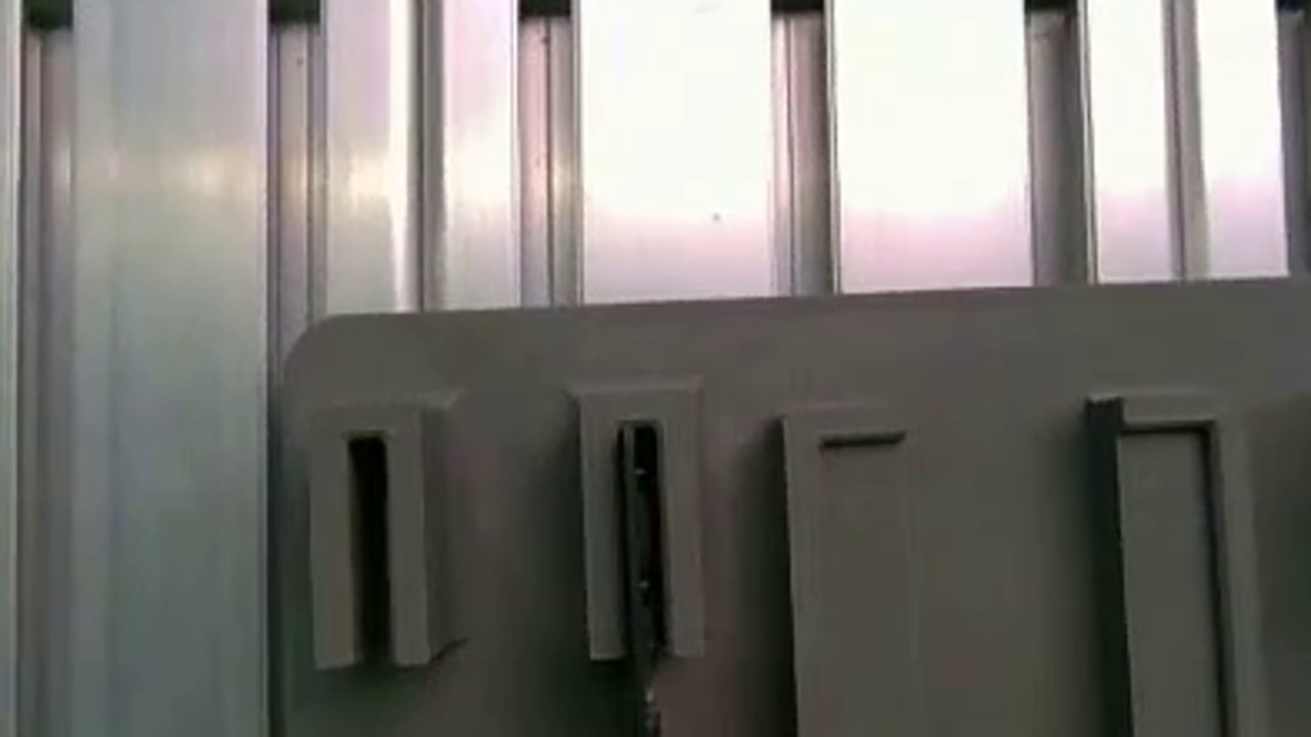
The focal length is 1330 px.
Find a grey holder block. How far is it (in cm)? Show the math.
Location: (1165, 451)
Endpoints: (1103, 607), (1256, 596)
Span in the image = sqrt((1256 - 1103)**2 + (607 - 596)**2) = 153 px
Actual span ~ 2.0 cm
Distance = focal length * actual span / span in the image = 1330 * 2.0 / 153 = 17.4 cm
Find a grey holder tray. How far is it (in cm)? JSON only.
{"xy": [1152, 678], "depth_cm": 18.6}
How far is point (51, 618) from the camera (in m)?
0.202
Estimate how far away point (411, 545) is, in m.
0.174
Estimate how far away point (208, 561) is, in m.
0.202
